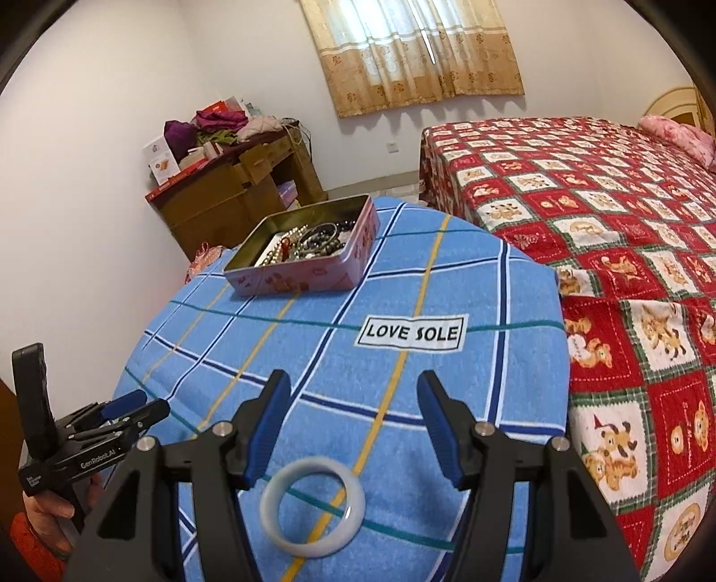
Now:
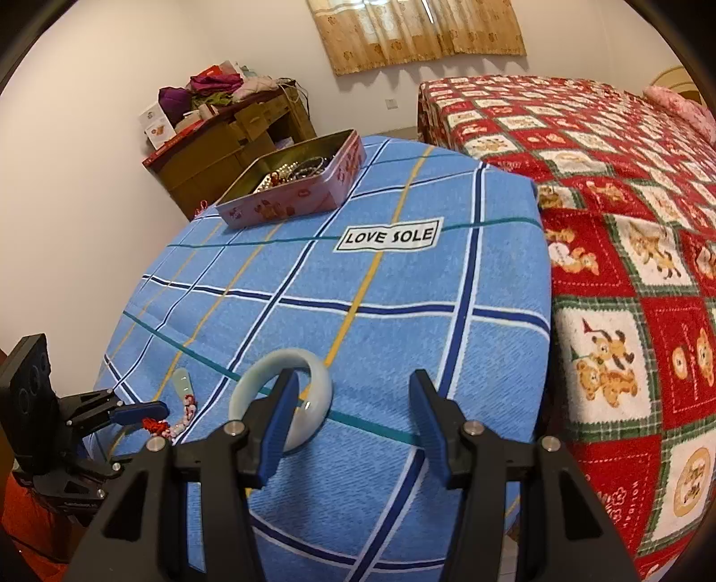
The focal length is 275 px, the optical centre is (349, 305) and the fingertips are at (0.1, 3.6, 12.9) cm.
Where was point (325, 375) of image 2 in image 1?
[359, 490]
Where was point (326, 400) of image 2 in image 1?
[361, 513]
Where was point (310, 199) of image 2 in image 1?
[326, 279]
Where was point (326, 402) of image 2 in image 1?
[361, 514]
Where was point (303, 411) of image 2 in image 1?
[338, 522]
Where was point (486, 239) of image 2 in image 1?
[512, 346]
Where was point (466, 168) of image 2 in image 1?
[488, 253]
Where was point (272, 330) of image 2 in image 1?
[296, 430]
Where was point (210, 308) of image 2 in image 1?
[223, 390]
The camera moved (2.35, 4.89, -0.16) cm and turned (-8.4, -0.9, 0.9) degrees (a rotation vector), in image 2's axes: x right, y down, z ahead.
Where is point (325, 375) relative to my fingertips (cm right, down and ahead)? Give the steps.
Match in image 1: (359, 490)
Lens distortion: too large to triangulate
Estimated depth: about 15.5 cm
Right of the camera = (x - centre x) * depth / focal length = (325 - 349) * 15.5 / 275 = -1.4 cm
Down from the camera = (y - centre y) * depth / focal length = (375 - 305) * 15.5 / 275 = 3.9 cm
Offset = (right, down, depth) - fingertips = (-1.4, 3.9, 15.5) - (0.1, 3.6, 12.9) = (-1.5, 0.3, 2.6) cm
Between the fingers? no
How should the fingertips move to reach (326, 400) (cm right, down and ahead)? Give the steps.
Match in image 1: (361, 513)
Lens distortion: too large to triangulate
Estimated depth: about 14.4 cm
Right of the camera: about -1.3 cm
Down from the camera: about 5.2 cm
Offset = (right, down, depth) - fingertips = (-1.3, 5.2, 14.4) - (0.1, 3.6, 12.9) = (-1.4, 1.6, 1.5) cm
Between the fingers? no
